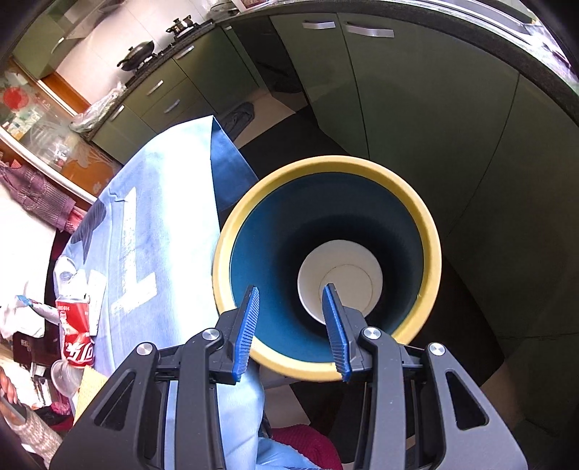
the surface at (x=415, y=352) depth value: 6.9cm.
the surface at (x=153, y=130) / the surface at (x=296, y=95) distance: 116.3cm.
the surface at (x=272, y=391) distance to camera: 75.4cm.
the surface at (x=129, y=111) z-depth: 111.1cm.
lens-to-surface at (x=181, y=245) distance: 24.3cm.
